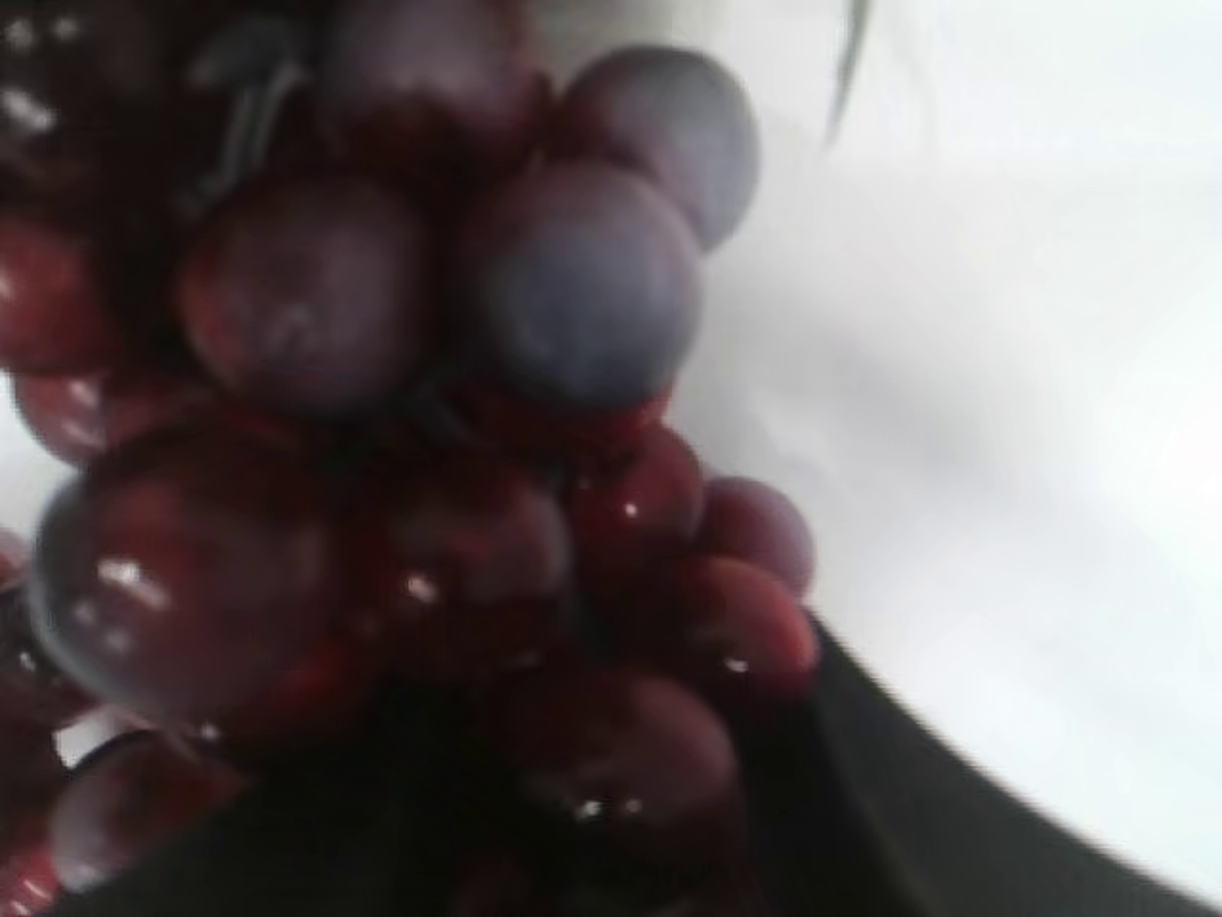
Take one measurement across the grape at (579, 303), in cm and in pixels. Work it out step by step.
True span ≈ 2.2 cm
Edges: (579, 165), (579, 409)
Span in the image = 409 - 165 = 244 px
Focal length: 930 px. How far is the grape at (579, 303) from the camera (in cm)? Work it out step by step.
Depth = focal length * true span / span in the image = 930 * 2.2 / 244 = 8.4 cm
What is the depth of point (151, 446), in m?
0.08
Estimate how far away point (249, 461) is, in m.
0.08
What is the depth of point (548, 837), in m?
0.08
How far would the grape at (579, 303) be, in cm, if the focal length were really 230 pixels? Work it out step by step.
Depth = focal length * true span / span in the image = 230 * 2.2 / 244 = 2.1 cm
